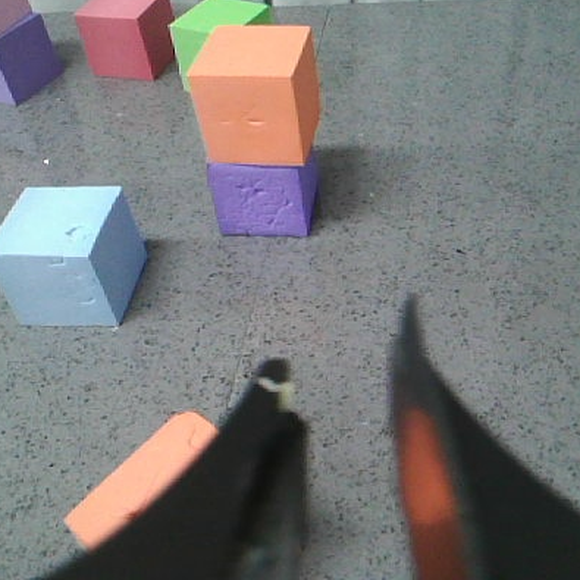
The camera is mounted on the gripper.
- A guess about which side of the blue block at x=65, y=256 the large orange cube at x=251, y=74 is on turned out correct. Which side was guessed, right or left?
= right
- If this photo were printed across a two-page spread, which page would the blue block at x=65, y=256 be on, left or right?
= left
